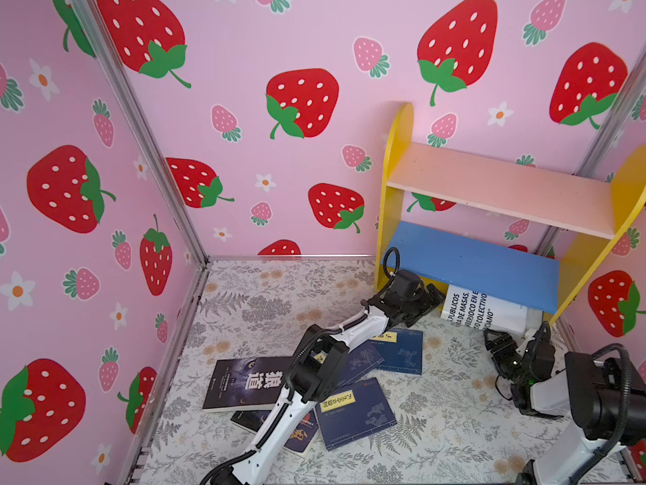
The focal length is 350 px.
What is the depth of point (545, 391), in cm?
68.7
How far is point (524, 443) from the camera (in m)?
0.847
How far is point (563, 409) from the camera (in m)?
0.683
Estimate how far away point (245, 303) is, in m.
1.119
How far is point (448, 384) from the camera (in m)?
0.943
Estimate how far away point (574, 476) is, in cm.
58.6
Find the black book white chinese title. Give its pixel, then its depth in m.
(236, 385), 0.916 m
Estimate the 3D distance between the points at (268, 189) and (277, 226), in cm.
13.8
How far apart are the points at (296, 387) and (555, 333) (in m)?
0.798
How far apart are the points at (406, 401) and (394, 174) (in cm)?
57.7
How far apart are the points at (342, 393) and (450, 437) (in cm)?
28.2
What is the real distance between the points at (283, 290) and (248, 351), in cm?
23.9
